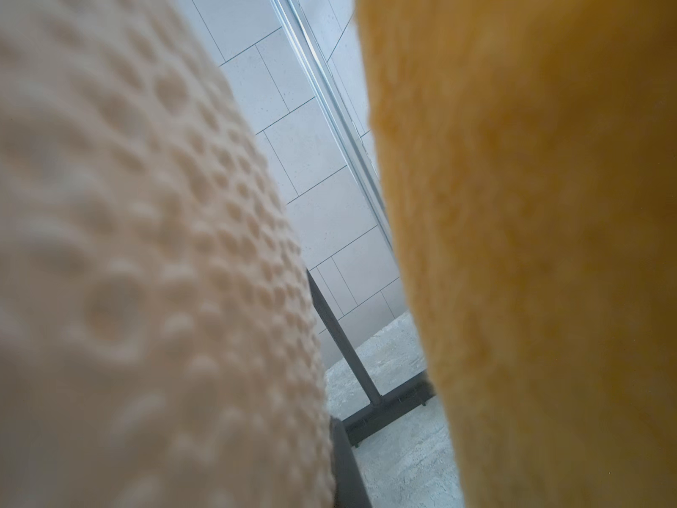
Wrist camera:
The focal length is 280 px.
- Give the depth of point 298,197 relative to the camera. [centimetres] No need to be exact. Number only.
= 58
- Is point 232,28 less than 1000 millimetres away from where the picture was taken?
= yes
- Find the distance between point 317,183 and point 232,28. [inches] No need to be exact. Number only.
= 12
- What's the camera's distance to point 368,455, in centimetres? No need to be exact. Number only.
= 36
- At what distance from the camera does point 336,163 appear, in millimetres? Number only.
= 595
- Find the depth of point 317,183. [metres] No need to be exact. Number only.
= 0.59
